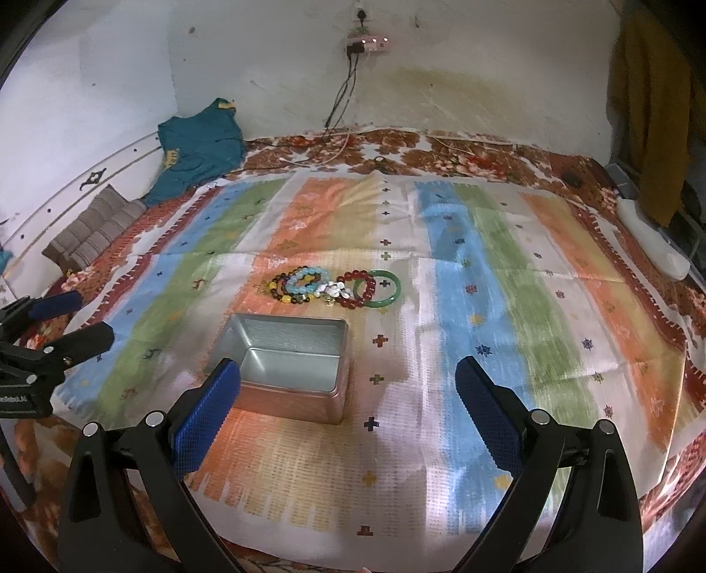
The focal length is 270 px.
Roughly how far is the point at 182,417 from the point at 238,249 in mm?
487

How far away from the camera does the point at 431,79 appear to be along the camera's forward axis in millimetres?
780

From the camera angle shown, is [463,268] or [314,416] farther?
[463,268]

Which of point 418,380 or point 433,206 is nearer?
point 418,380

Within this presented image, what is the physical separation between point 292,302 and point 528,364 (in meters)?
0.35

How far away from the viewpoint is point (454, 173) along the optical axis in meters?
0.78

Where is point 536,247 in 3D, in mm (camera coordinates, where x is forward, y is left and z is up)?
(481, -396, 88)

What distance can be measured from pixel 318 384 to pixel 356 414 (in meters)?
0.06

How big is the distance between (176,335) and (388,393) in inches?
12.35

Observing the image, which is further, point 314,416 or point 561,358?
point 561,358

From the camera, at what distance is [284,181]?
0.75m

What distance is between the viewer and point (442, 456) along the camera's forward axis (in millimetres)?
221

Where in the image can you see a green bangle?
(382, 287)

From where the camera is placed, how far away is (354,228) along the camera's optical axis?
53.7 centimetres

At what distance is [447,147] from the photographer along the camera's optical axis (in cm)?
85.5

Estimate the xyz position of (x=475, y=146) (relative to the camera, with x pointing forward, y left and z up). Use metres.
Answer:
(0.845, -0.466, 0.536)

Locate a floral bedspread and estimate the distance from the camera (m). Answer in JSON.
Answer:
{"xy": [463, 149], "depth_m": 0.842}

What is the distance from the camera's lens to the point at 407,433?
9.40 inches

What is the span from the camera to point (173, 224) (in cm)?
63.5
